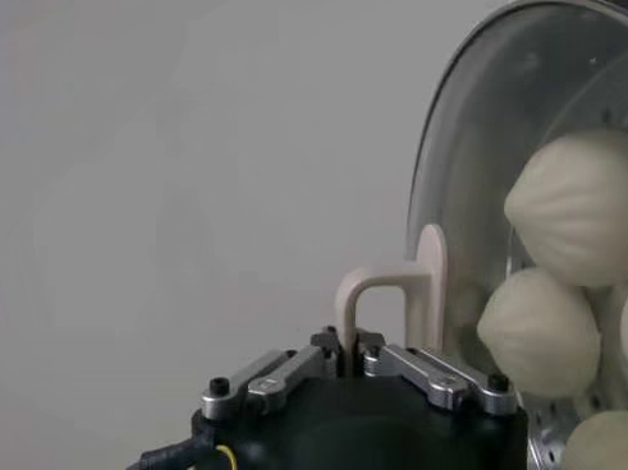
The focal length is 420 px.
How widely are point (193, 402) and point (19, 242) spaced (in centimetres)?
28.1

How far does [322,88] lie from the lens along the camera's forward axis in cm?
49.3

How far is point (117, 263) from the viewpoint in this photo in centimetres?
50.2

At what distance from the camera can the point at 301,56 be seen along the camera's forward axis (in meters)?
0.490

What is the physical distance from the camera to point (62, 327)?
0.506 meters

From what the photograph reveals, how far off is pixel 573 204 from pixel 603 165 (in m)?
0.027

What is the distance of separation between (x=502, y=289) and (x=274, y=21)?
39.5 centimetres

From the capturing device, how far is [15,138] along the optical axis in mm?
494

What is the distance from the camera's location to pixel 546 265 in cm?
24.1

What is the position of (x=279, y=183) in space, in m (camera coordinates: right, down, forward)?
(-0.040, -0.061, 0.499)

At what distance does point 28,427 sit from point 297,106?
50.6 cm

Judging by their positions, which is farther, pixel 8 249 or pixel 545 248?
pixel 8 249

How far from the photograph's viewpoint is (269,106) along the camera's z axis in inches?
19.42

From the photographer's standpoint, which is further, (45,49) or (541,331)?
(45,49)

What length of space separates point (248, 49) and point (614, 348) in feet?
1.485

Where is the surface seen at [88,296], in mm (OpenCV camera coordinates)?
(-268, 74, 504)

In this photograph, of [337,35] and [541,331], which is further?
[337,35]

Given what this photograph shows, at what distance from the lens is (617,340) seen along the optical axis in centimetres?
21.4

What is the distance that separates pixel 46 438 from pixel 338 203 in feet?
1.497

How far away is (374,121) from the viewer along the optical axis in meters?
0.497

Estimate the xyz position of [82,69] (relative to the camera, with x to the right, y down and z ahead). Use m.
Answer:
(-0.267, -0.191, 0.489)
